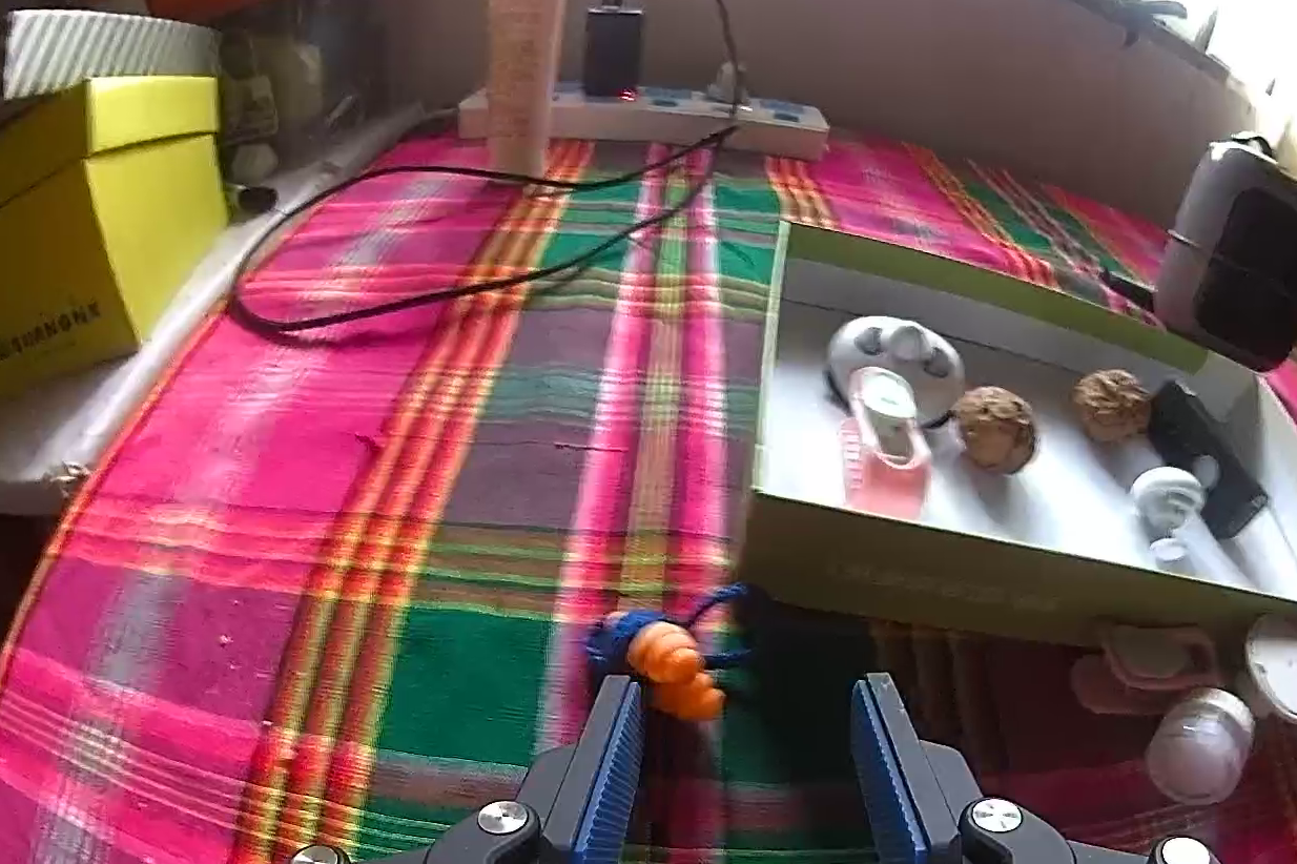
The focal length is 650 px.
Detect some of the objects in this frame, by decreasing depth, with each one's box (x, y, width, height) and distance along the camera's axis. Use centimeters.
1. white power strip: [458, 84, 371, 76], 36.9 cm
2. black power adapter: [582, 1, 61, 96], 33.9 cm
3. walnut: [1072, 369, 80, 74], 20.6 cm
4. white round device: [827, 316, 139, 111], 20.0 cm
5. white round device: [1130, 467, 76, 96], 18.5 cm
6. walnut: [952, 386, 85, 87], 18.4 cm
7. orange earplug: [650, 672, 74, 50], 12.5 cm
8. orange earplug: [626, 620, 77, 64], 12.3 cm

